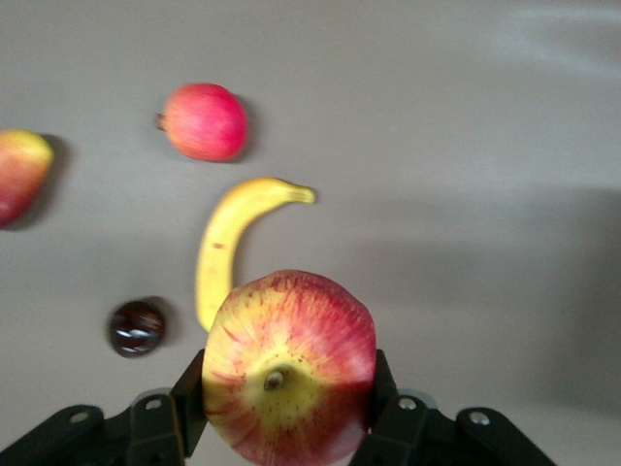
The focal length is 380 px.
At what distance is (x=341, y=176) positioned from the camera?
1.372ft

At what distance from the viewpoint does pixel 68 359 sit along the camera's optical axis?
43.5 centimetres

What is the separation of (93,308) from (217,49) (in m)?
0.321

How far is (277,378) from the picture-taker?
0.420 feet

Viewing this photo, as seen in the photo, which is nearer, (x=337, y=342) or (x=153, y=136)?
(x=337, y=342)

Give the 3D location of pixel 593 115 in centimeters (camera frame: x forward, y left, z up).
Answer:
(41.7, -31.3, 13.6)

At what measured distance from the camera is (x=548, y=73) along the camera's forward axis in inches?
16.16

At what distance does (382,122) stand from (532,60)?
0.177 metres

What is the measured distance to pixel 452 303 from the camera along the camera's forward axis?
43.8cm

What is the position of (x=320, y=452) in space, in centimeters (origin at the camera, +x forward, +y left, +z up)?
(12.6, -0.2, -7.3)

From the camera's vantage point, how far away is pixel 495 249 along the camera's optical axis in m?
0.432

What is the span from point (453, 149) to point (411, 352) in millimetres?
239

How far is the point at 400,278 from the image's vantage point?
433 millimetres

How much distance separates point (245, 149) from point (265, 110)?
0.047 meters

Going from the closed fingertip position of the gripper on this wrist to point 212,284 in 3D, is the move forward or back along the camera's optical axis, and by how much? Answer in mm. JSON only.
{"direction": "forward", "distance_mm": 227}

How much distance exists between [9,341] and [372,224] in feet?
1.438

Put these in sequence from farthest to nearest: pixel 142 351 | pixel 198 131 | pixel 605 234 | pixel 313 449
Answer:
pixel 605 234, pixel 142 351, pixel 198 131, pixel 313 449

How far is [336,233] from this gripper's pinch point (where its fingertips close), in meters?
0.272

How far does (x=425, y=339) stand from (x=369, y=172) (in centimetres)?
20.6

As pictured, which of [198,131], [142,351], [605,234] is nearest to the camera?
[198,131]

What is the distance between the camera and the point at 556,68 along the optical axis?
410mm

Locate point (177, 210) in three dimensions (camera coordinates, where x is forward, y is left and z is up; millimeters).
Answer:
(418, 152, 30)

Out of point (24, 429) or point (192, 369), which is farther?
point (24, 429)

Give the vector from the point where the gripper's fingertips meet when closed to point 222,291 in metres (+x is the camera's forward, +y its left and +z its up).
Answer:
(0.232, 0.085, 0.005)

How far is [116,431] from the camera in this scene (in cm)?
10.7

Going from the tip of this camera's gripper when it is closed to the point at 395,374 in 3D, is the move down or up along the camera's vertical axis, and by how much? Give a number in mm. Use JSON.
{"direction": "down", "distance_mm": 101}

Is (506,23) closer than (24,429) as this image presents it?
Yes
